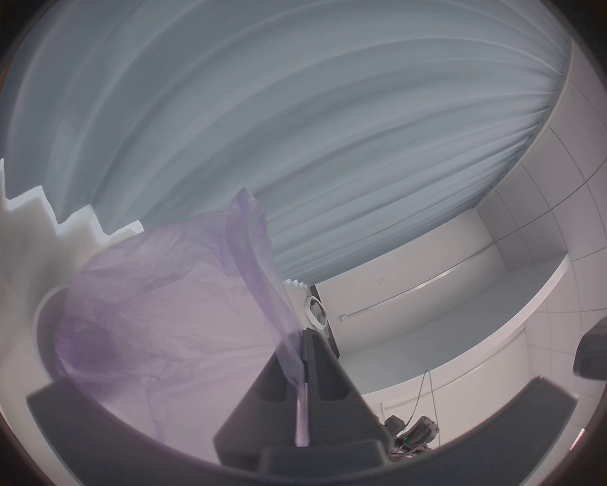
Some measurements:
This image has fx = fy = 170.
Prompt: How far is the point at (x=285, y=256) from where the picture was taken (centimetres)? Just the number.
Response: 112.4

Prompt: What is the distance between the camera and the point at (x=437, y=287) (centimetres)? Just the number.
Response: 187.0

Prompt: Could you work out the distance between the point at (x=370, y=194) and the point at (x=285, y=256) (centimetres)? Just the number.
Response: 64.7

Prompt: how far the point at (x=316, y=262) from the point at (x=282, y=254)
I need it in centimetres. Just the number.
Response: 46.6

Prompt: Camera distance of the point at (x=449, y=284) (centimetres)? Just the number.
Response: 182.9

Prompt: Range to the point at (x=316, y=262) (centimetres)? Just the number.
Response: 146.4

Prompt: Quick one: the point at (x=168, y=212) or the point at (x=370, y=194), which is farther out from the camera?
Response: point at (x=370, y=194)

